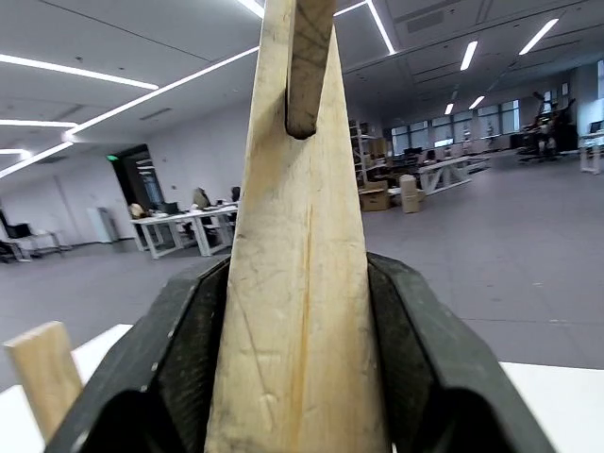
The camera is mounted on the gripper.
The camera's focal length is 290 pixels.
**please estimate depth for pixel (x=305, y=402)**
About 66 millimeters.

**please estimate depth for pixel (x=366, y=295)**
About 78 millimeters.

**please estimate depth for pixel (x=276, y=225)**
About 84 millimeters.

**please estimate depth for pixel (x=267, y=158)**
About 93 millimeters.

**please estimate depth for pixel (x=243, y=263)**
About 79 millimeters.

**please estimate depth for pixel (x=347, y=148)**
About 100 millimeters.

